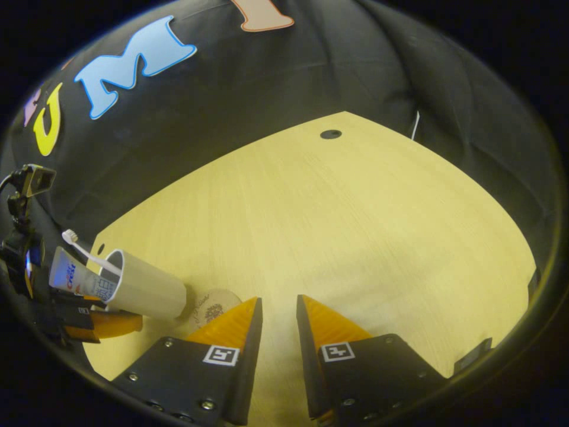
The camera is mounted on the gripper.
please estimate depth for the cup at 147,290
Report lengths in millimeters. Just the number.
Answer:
144
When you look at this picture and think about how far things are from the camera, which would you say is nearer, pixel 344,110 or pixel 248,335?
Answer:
pixel 248,335
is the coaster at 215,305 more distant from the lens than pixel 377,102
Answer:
no
